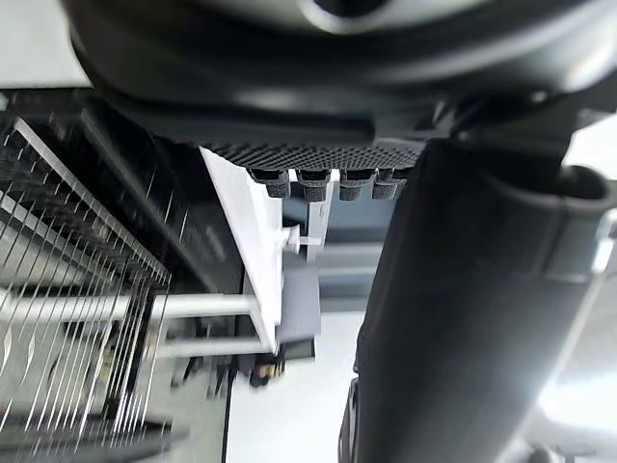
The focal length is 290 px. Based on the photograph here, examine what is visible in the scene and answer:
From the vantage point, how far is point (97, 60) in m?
0.046

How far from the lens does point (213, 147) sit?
0.215 feet

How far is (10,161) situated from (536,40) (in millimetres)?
519

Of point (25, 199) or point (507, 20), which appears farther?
point (25, 199)

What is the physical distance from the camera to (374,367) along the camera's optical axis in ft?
0.209

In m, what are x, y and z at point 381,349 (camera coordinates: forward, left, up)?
(0.062, -0.013, -0.022)

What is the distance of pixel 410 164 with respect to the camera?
0.083 metres

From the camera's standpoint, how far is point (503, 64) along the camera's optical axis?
0.127 ft

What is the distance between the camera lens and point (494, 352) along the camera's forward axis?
51mm

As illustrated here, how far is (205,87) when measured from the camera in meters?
0.047

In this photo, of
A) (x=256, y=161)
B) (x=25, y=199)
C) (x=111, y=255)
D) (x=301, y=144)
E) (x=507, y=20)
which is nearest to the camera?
(x=507, y=20)

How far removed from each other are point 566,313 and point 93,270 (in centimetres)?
74.8

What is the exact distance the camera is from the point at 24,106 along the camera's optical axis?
0.946 ft

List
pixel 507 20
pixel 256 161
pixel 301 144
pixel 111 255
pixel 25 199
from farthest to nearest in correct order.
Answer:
pixel 111 255 → pixel 25 199 → pixel 256 161 → pixel 301 144 → pixel 507 20

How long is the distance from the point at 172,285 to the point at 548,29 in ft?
2.686

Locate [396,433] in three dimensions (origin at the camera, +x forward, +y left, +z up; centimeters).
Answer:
(6.1, -1.6, -4.0)

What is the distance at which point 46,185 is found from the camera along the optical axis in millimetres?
390

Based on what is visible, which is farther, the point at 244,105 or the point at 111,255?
the point at 111,255

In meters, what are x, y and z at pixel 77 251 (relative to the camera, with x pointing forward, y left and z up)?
(0.526, 0.447, -0.010)

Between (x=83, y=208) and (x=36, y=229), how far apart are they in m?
0.090

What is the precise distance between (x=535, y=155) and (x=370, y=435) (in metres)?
0.066

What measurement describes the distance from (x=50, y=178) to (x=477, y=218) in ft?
1.699

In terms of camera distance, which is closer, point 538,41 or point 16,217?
point 538,41
